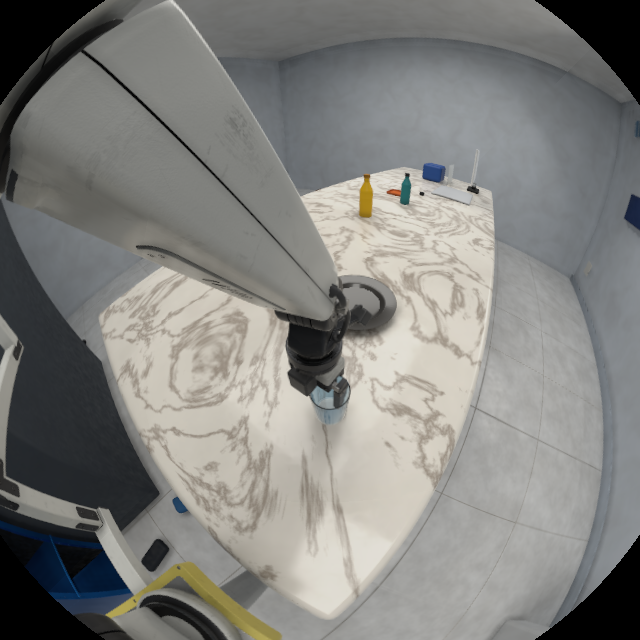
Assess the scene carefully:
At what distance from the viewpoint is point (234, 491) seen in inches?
12.08

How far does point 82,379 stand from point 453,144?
5.011 m

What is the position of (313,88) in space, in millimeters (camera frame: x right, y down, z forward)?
(-125, -4463, 2882)

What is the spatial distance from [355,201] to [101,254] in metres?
3.709

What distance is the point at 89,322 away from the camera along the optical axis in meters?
1.972

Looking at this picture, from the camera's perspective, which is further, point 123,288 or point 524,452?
point 123,288

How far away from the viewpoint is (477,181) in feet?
8.397

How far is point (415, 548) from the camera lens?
0.680 metres

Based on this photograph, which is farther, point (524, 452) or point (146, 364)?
point (524, 452)

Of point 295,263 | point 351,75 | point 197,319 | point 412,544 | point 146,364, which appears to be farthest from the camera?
point 351,75

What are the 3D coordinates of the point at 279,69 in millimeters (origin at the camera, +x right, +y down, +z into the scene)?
(-857, -5299, 2780)

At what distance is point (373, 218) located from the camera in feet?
3.464

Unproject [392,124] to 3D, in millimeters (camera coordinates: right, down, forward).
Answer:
(1200, -3235, 2749)

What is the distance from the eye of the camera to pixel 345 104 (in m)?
2.879

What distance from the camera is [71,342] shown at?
3.467ft

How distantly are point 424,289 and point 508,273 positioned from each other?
265.8 centimetres

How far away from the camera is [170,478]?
1.013 feet

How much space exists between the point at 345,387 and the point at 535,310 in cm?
274.6

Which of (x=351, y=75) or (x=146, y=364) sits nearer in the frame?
(x=146, y=364)

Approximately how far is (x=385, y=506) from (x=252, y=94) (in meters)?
5.517

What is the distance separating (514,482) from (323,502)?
1435mm

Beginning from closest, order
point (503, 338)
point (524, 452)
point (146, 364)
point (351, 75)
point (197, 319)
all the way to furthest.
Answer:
point (146, 364), point (197, 319), point (524, 452), point (503, 338), point (351, 75)

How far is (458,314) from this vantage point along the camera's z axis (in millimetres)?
576
